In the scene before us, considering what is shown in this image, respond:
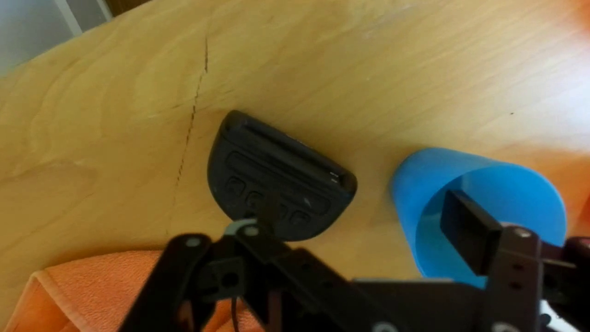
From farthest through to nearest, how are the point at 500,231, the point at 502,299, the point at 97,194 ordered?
1. the point at 97,194
2. the point at 500,231
3. the point at 502,299

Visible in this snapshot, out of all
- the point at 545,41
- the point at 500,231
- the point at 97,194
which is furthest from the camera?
the point at 97,194

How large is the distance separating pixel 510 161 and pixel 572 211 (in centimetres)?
6.8

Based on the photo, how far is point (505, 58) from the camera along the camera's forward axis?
0.231 m

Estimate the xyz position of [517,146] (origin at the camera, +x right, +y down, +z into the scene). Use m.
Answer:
(0.161, -0.015, 0.248)

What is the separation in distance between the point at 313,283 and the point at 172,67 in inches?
7.83

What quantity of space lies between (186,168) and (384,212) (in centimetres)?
15.3

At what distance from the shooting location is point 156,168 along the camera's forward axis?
0.826ft

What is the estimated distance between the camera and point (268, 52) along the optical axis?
23.0 centimetres

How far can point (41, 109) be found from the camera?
24.1 cm

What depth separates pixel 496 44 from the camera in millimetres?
229

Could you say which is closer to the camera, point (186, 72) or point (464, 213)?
point (464, 213)

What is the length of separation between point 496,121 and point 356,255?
0.471 ft

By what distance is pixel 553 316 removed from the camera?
242 mm

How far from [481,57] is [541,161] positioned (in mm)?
92

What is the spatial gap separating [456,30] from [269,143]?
14.6 cm

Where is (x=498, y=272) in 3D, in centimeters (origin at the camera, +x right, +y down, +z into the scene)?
(5.4, 2.8, 9.1)

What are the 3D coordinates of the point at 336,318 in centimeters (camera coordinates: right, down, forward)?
(0.8, 3.2, 7.2)

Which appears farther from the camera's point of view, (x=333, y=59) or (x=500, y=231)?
(x=333, y=59)

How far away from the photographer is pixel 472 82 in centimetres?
23.5

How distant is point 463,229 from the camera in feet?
0.468

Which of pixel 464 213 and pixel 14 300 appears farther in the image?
pixel 14 300

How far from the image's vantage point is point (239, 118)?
0.732 ft
